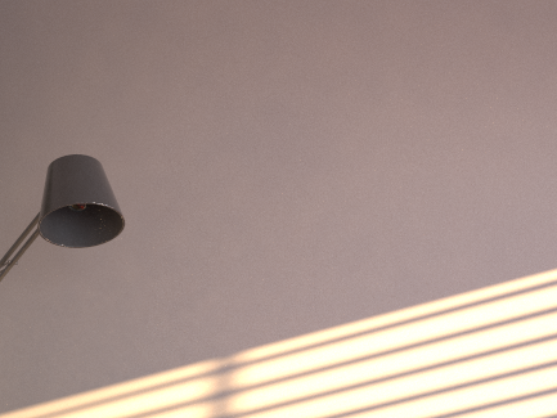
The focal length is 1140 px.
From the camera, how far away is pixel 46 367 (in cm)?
330

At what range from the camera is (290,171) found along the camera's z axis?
3.14m

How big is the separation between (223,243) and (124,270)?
1.01 ft

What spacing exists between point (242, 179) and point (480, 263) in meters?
0.71

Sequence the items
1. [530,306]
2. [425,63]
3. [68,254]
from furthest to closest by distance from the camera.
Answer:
[68,254], [425,63], [530,306]

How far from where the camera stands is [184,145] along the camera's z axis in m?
3.26

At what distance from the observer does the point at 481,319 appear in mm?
2895

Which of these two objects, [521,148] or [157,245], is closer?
[521,148]

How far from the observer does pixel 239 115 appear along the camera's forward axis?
322cm

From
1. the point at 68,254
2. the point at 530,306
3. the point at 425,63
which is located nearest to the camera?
the point at 530,306

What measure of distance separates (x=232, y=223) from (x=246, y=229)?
5cm

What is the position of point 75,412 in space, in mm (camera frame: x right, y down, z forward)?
(-579, 580, 3248)

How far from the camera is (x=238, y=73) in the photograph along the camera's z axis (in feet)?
10.6

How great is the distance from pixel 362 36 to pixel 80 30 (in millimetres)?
854

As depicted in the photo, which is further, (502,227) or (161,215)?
(161,215)

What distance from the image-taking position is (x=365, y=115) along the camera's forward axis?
10.1 feet

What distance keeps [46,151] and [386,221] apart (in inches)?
41.3

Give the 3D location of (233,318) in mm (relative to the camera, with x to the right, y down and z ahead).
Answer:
(-123, 300, 3128)

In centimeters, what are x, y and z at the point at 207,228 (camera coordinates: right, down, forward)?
(-20, 6, 319)

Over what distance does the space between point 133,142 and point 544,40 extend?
118 centimetres

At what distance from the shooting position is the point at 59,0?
3.46 meters

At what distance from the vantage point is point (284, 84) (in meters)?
3.18
